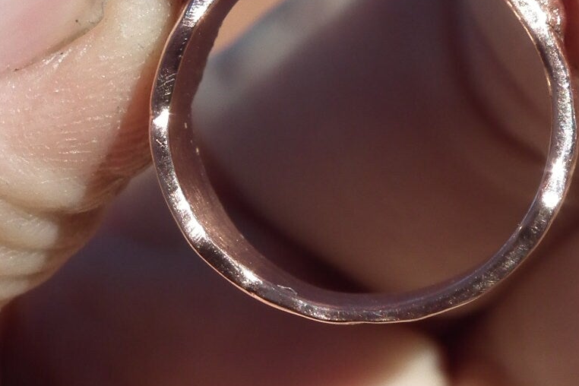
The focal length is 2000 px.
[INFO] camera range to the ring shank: 4 inches.
